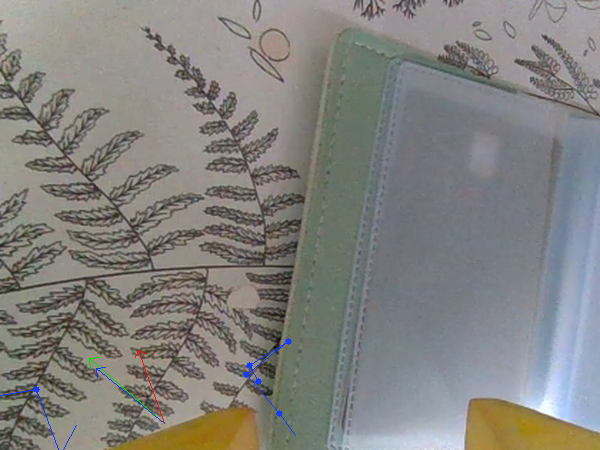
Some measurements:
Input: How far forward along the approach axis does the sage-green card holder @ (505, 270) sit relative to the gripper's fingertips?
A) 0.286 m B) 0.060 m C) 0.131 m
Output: B)
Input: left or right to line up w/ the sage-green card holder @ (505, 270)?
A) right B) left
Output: A)
